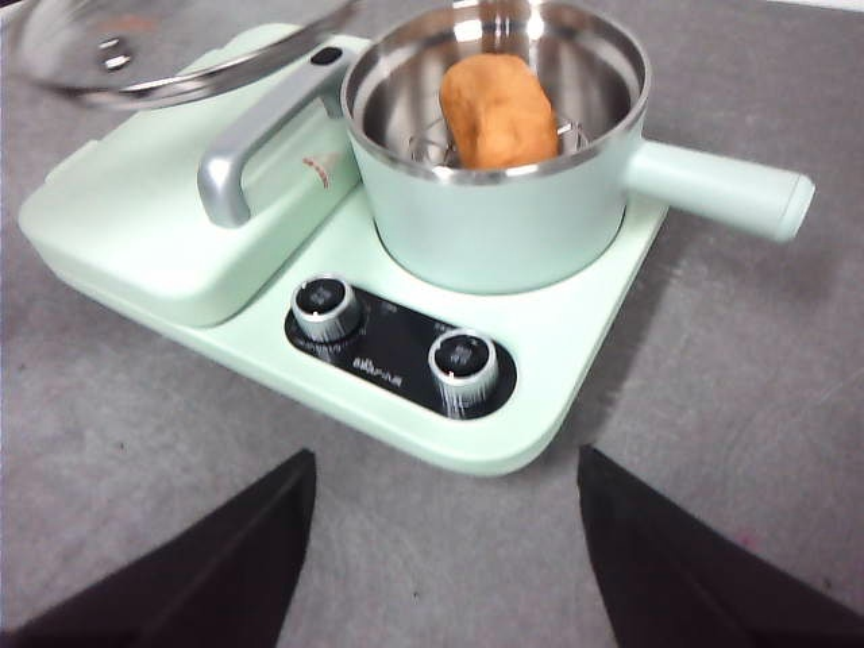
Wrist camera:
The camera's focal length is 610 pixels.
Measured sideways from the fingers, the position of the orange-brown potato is 0.026 meters right.
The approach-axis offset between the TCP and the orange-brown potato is 0.219 meters.
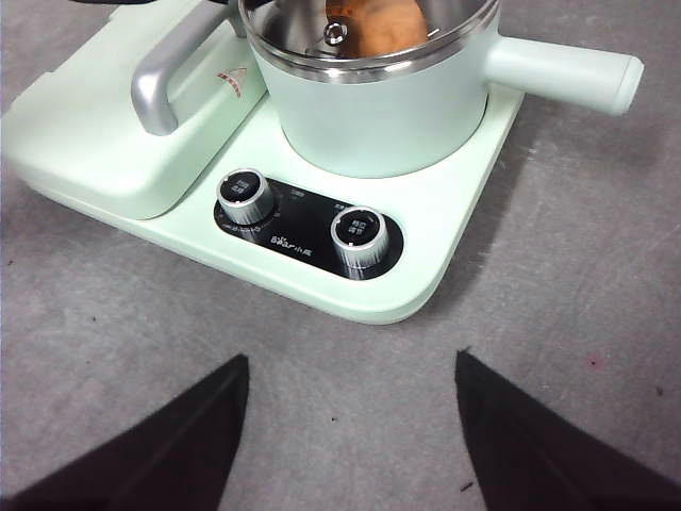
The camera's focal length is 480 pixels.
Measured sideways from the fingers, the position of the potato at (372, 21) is 0.014 meters right.
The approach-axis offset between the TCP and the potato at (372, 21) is 0.210 meters.
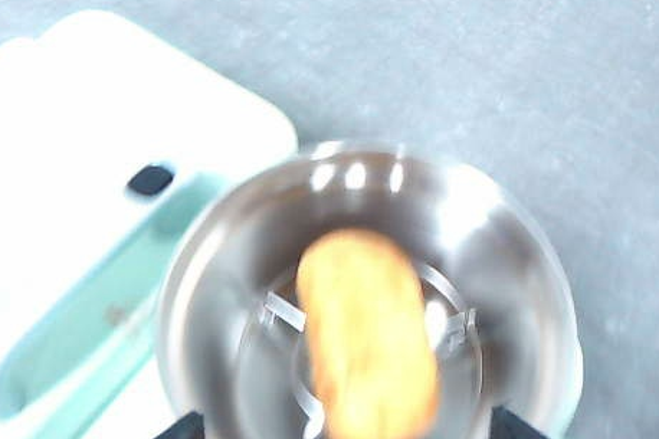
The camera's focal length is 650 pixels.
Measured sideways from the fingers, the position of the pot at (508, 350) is 0.068 meters right.
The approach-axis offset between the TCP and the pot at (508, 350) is 0.136 meters.
